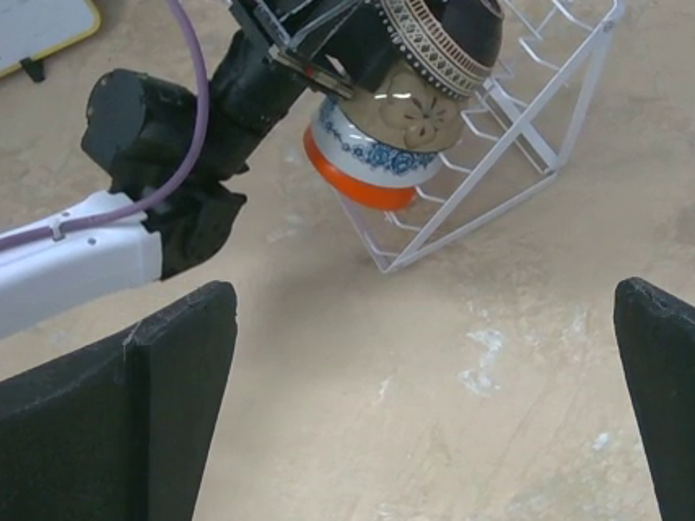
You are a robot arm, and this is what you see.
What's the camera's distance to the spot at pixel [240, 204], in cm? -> 51.0 centimetres
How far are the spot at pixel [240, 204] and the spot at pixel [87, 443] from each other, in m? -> 0.422 metres
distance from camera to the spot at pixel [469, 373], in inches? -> 21.9 inches
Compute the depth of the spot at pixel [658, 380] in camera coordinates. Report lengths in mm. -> 113 millimetres
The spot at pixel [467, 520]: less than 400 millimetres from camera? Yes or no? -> No
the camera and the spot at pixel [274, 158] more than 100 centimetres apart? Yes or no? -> No
